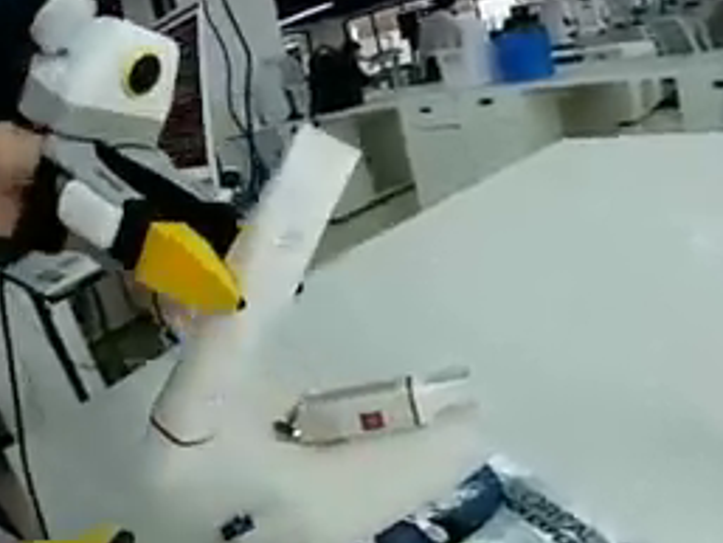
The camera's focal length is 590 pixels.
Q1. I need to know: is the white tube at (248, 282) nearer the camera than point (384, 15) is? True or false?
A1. True

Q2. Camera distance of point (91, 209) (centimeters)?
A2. 24.6cm

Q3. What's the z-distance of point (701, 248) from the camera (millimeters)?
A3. 525mm

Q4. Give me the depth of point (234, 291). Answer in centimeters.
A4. 24.0cm

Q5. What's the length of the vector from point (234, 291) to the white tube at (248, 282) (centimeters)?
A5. 1.1cm

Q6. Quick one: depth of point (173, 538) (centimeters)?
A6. 34.4cm

